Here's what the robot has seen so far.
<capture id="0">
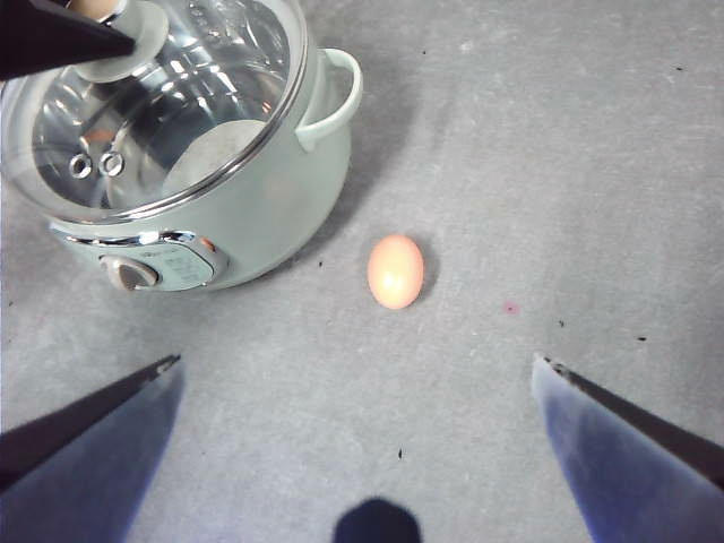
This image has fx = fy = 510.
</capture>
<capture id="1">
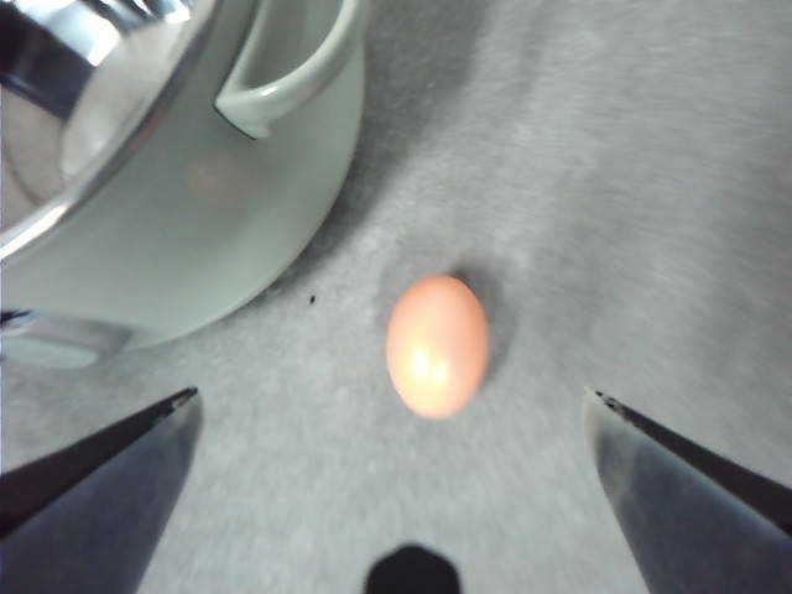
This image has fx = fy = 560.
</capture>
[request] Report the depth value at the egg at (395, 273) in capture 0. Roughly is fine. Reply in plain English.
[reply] Roughly 37 cm.
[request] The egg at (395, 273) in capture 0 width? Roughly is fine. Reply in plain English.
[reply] Just about 4 cm.
